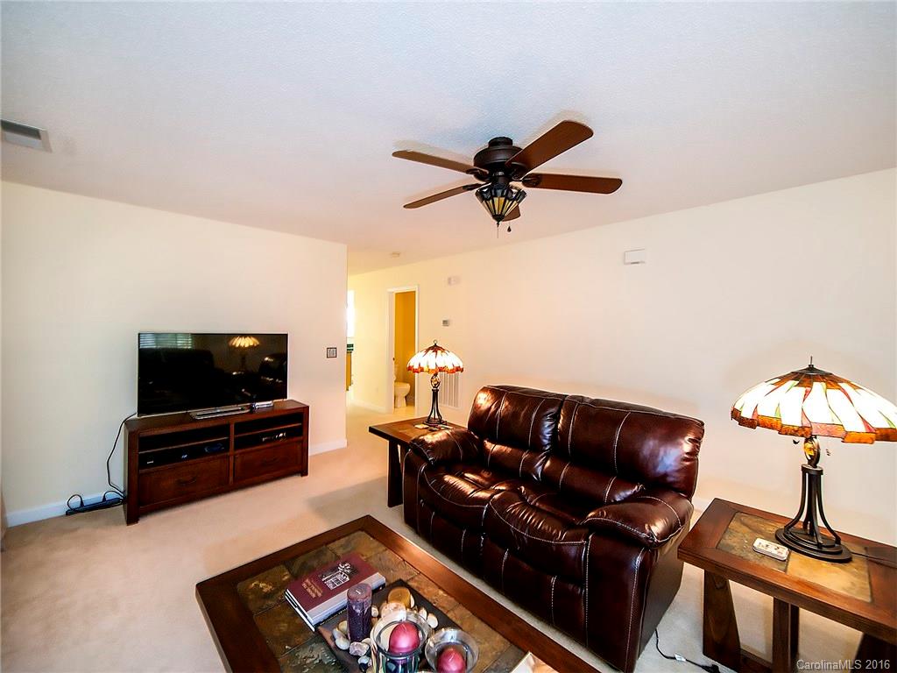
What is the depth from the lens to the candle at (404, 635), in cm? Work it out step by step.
Edge pixels: (404, 620), (404, 654)
Real span across the line of sight ≈ 8.8 cm
Span in the image = 654 - 620 = 34 px
Focal length ≈ 360 px
Depth = focal length * real span / span in the image = 360 * 8.8 / 34 = 93.2 cm
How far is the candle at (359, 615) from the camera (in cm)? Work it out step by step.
Edge pixels: (360, 582), (358, 641)
Real span across the line of sight ≈ 18.0 cm
Span in the image = sqrt((360 - 358)^2 + (641 - 582)^2) = 59 px
Depth = focal length * real span / span in the image = 360 * 18.0 / 59 = 109.8 cm
